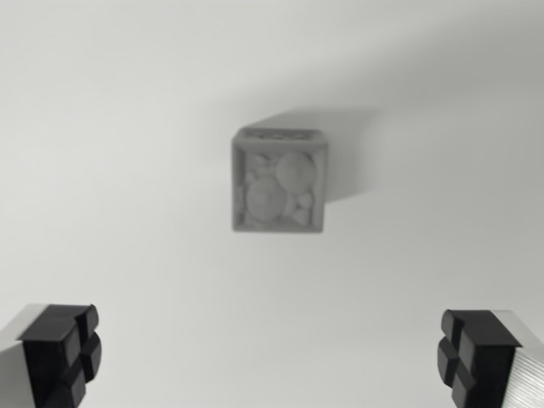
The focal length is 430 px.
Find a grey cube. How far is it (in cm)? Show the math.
Position in the image: (278, 163)
Edges: (233, 179), (325, 179)
Size in the image = 325 - 233 = 92 px
Actual size ≈ 5.2 cm
Depth = focal length · actual size / size in the image = 430 · 5.2 / 92 = 24.3 cm
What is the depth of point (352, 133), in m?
0.285
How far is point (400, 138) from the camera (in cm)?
28.6
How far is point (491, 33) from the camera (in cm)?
26.7
